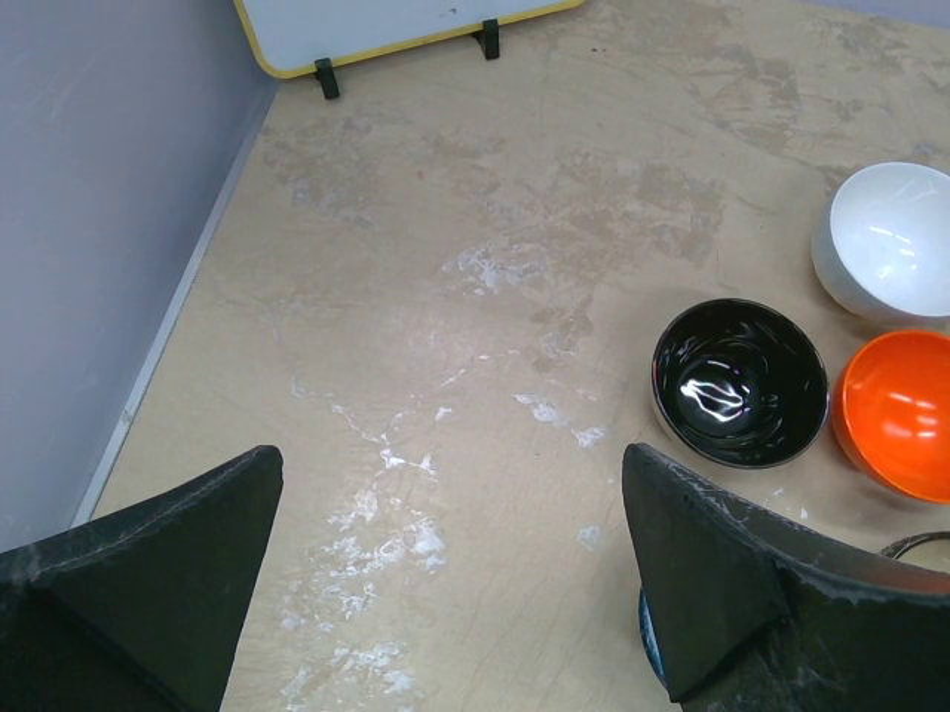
- What is the depth gap between the gripper fingertips and the black bowl at column 739, row 381, along the approach direction only?
- About 17.7 cm.
- Give me the side offset to the black bowl at column 739, row 381, measured from the fingertips.
- Right 18.9 cm.
